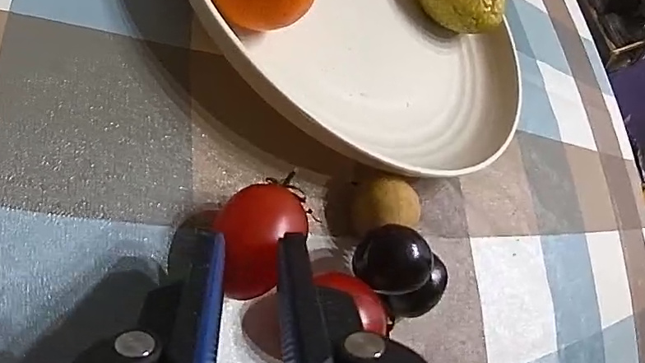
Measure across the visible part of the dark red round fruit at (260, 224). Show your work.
Actual size ≈ 3.0 cm
Edges: (253, 184), (272, 288)
Size in the image = √((272 − 253)² + (288 − 184)²) = 106 px
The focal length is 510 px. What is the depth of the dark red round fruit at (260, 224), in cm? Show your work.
Distance from the camera = focal length × actual size ÷ size in the image = 510 × 3.0 ÷ 106 = 14.4 cm
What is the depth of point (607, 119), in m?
0.366
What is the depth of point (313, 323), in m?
0.088
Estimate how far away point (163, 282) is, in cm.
14.0
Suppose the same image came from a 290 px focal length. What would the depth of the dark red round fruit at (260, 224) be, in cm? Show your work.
Distance from the camera = focal length × actual size ÷ size in the image = 290 × 3.0 ÷ 106 = 8.2 cm
